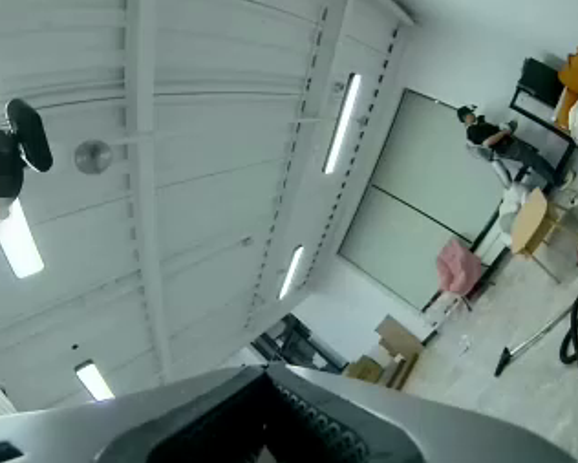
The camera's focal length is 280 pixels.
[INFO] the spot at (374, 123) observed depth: 446cm
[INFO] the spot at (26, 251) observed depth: 114cm
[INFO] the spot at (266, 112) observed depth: 257cm
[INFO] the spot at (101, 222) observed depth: 180cm
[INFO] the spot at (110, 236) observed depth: 193cm
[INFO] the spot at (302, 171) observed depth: 330cm
